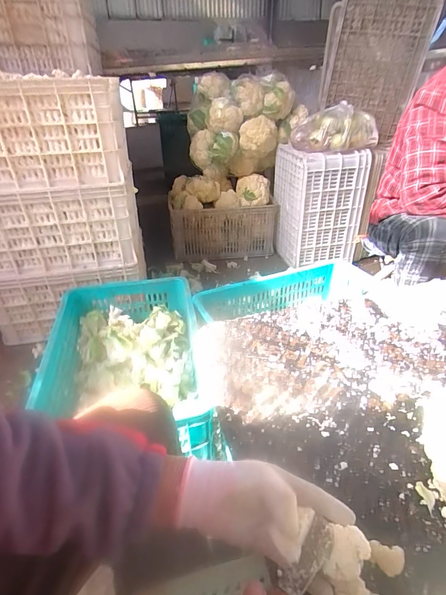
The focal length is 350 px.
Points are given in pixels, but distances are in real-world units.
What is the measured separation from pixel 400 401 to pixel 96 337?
80.3cm

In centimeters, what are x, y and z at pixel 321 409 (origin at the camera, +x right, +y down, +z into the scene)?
(15.0, 17.0, 52.5)

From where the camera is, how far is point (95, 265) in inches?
44.02

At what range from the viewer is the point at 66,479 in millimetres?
287

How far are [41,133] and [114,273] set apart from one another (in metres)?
0.436

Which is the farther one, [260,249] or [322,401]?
[260,249]

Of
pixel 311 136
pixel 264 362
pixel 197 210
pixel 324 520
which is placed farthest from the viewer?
pixel 197 210

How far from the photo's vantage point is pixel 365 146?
144.6cm

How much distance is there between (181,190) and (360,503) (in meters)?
1.535

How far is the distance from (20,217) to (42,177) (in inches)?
5.31

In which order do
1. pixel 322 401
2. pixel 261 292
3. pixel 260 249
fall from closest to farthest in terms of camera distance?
pixel 322 401, pixel 261 292, pixel 260 249

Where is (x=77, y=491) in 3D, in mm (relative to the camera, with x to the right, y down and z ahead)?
(-121, 160, 286)

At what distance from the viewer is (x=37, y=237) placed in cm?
103.2

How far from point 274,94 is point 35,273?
123.0cm

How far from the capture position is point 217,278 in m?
1.667

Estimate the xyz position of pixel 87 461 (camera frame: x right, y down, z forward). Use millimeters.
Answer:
(-116, 141, 296)

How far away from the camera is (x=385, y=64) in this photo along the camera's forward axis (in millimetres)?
1387

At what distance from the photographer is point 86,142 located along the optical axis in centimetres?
93.2

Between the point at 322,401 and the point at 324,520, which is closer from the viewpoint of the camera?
the point at 324,520

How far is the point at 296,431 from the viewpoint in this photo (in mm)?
493

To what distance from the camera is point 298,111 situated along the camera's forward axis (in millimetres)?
1621

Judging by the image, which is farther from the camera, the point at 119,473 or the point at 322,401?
the point at 322,401

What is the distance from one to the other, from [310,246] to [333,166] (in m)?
0.354
